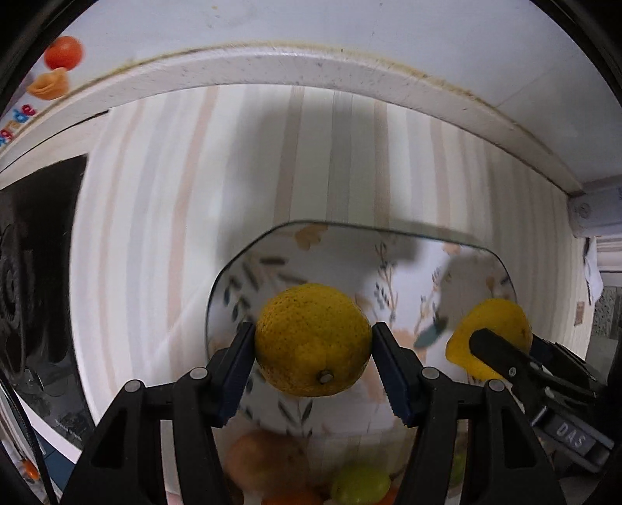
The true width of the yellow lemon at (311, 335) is 5.3 cm.
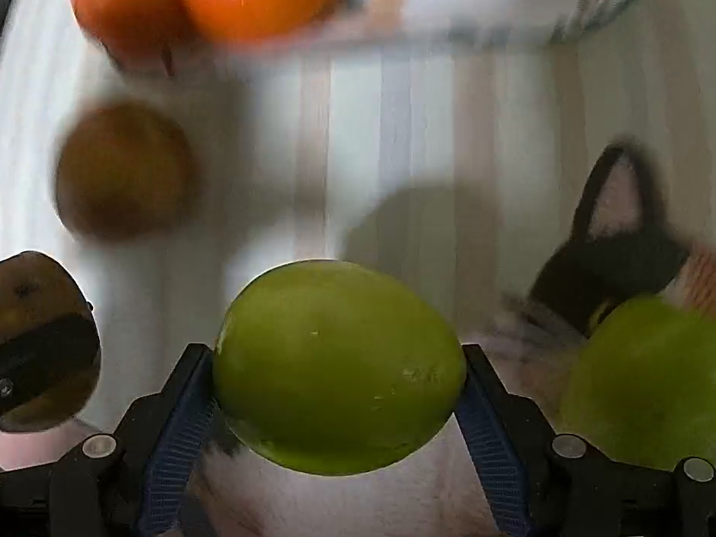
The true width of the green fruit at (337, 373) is 5.6 cm.
